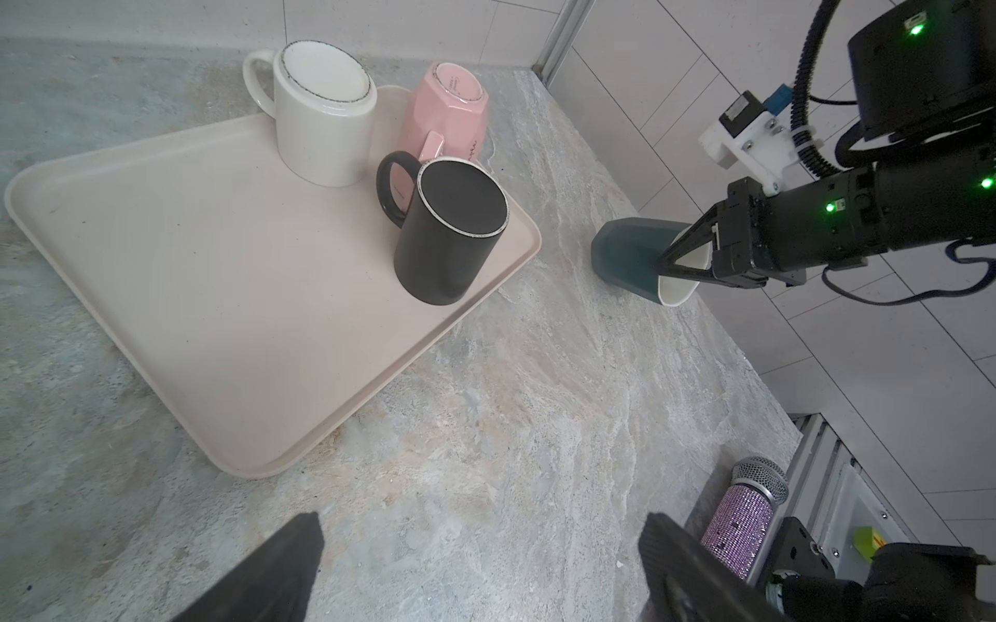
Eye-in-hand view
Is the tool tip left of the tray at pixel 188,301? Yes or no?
No
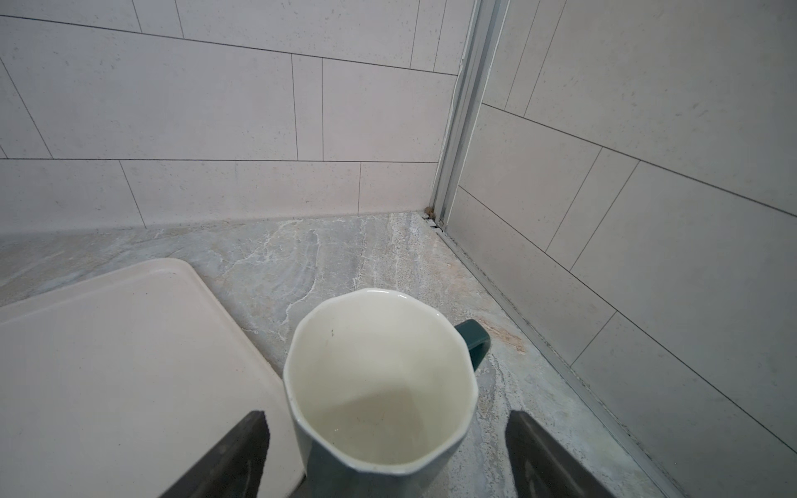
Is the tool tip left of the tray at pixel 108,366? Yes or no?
No
